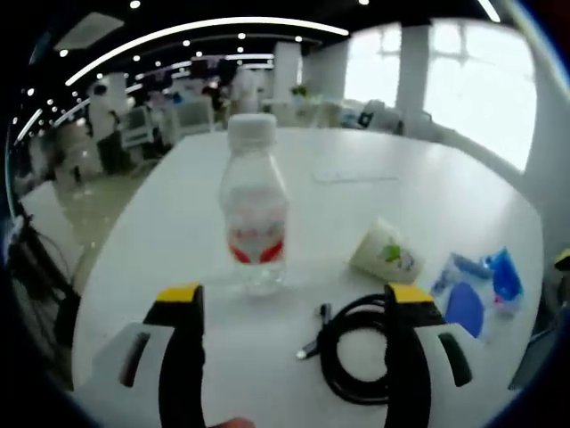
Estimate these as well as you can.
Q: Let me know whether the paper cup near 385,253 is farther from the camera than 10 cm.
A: yes
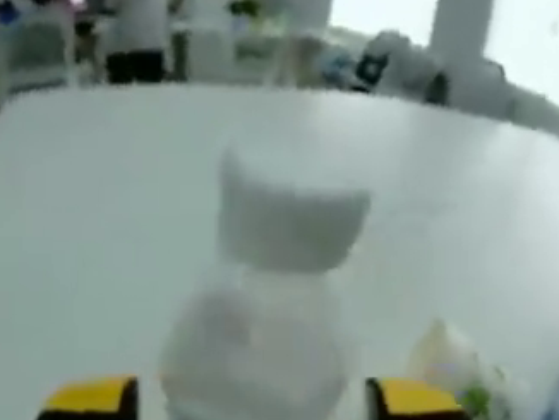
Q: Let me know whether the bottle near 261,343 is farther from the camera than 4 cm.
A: yes
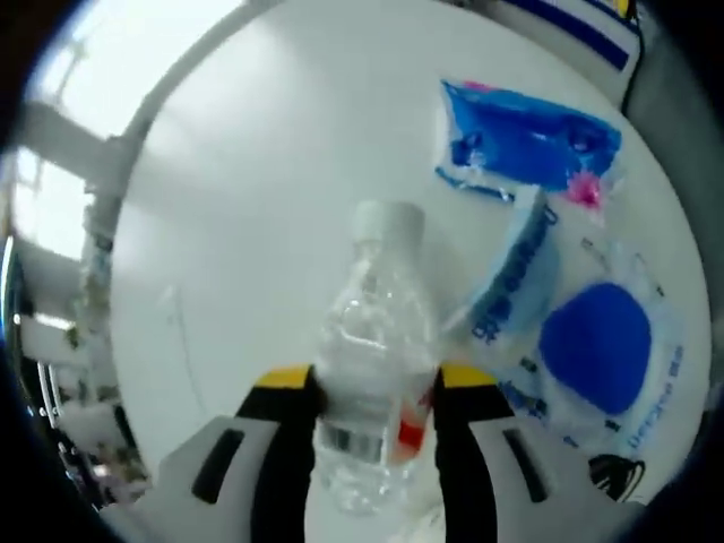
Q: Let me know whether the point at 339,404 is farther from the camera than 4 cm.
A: yes
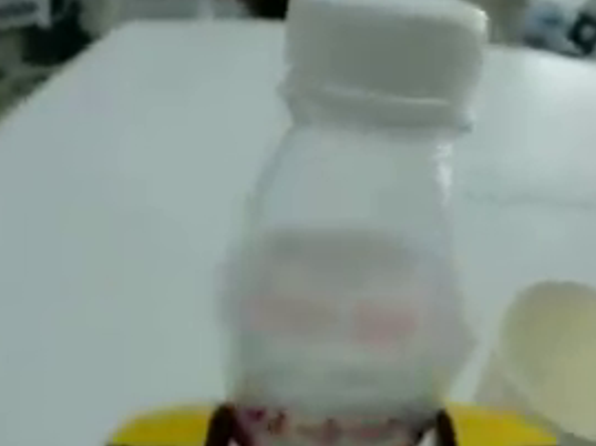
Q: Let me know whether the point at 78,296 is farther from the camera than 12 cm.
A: yes
